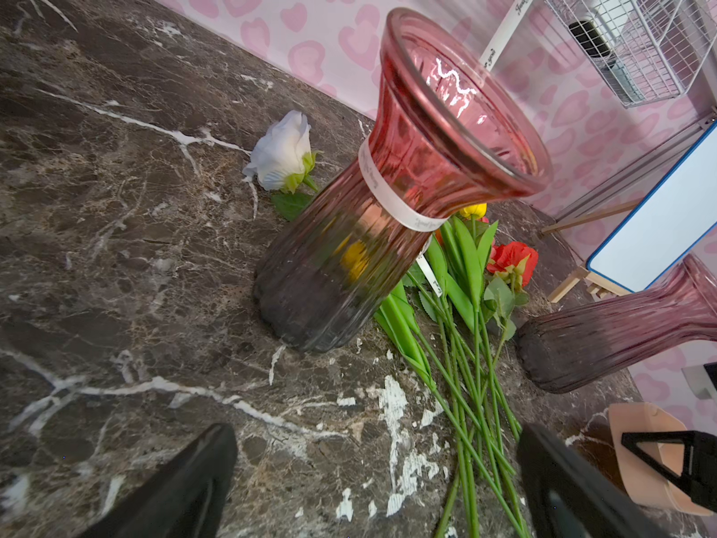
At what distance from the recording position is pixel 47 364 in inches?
7.38

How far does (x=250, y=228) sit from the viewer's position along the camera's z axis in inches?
11.71

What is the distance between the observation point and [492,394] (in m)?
0.340

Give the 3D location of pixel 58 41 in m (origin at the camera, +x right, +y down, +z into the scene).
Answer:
(-0.270, -0.194, 0.288)

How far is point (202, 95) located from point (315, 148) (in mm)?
133

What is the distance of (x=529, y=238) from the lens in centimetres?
63.7

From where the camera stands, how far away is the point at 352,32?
43.9cm

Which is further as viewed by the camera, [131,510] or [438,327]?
[438,327]

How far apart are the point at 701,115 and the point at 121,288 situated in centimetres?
104.5

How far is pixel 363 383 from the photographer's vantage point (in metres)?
0.281

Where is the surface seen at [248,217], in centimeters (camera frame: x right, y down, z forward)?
(-10.7, -4.7, 30.2)

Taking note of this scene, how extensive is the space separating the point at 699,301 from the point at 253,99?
539 mm

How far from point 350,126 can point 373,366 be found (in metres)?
0.347

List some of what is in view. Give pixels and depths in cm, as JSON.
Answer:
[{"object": "banded vase", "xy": [375, 232], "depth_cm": 16.5}, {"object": "white rose", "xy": [281, 153], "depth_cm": 28.3}]

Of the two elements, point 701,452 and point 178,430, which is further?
point 701,452

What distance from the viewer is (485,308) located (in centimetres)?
37.2

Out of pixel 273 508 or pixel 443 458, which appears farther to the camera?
pixel 443 458

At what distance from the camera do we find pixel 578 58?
497 millimetres
